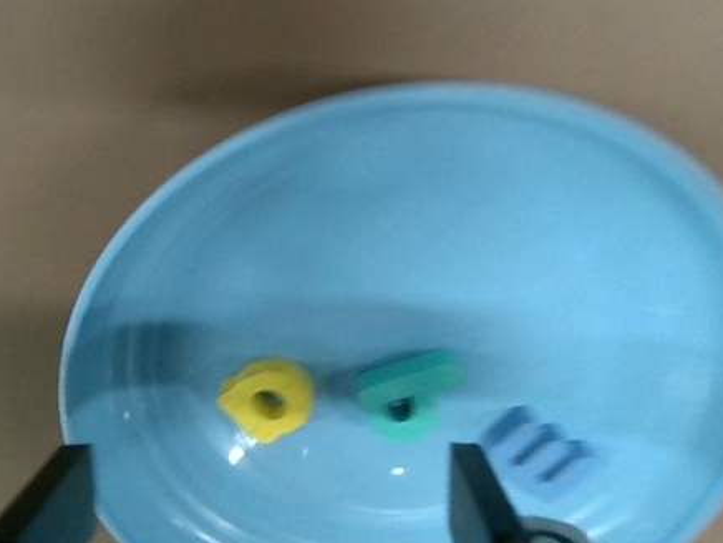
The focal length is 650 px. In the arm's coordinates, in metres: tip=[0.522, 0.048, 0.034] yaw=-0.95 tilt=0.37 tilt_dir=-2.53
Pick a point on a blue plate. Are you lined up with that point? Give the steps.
Blue plate: at (513, 228)
Where the gripper would land: (278, 377)
Offset right in the image ≈ 0.067 m
Offset up in the image ≈ 0.046 m
Image right, in the arm's axes = (cos(yaw), sin(yaw)) = (cos(-0.95), sin(-0.95)) = (0.582, -0.813)
Image up, in the arm's axes = (-sin(yaw), cos(yaw)) = (0.813, 0.582)
Move = offset right * image right + offset up * image up = 0.067 * (0.582, -0.813) + 0.046 * (0.813, 0.582) = (0.076, -0.028) m
New position = tip + move = (0.522, 0.048) + (0.076, -0.028) = (0.598, 0.020) m
Length of the move = sqrt(0.076^2 + (-0.028)^2) = 0.081 m
Lined up (within 0.02 m)? 0.081 >= 0.02, so no
